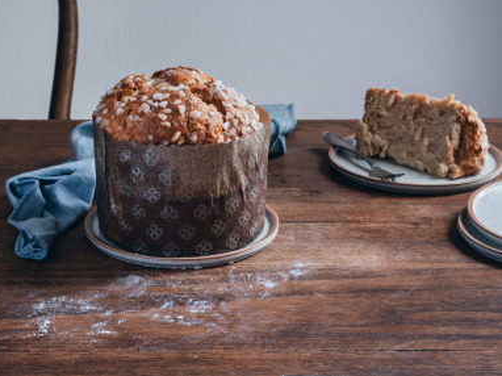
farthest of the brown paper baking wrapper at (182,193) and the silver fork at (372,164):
the silver fork
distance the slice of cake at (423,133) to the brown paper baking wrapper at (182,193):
368 millimetres
